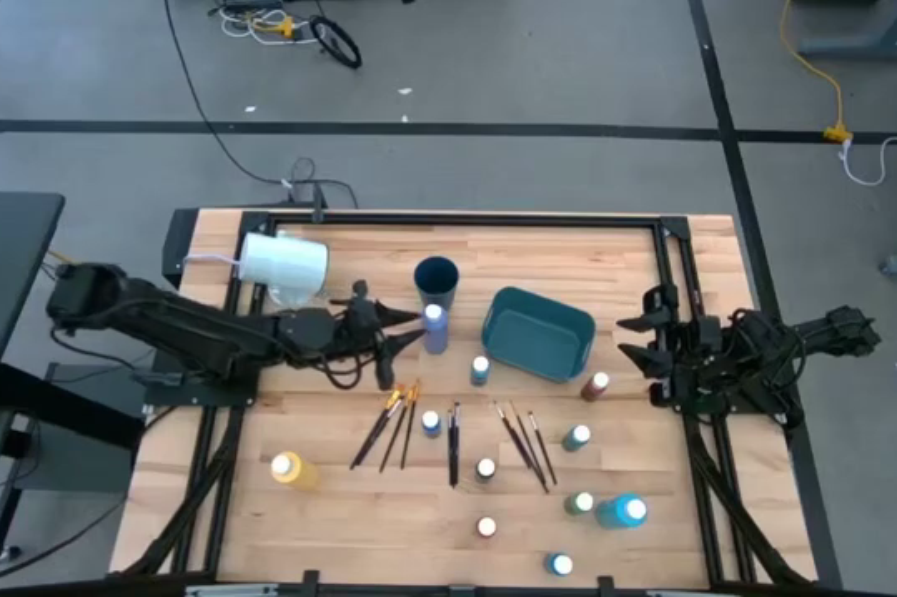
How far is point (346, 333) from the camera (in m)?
0.812
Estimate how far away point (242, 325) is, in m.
0.775
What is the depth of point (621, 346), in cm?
77.4
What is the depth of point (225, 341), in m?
0.774
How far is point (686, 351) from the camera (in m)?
0.781
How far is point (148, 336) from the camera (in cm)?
79.0
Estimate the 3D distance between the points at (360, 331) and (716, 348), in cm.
50.3
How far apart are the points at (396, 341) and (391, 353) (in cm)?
2.1
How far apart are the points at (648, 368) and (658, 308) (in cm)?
9.3
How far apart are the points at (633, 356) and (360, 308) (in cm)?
41.0
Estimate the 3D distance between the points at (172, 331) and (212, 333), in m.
0.132
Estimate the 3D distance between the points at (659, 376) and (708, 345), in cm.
8.6
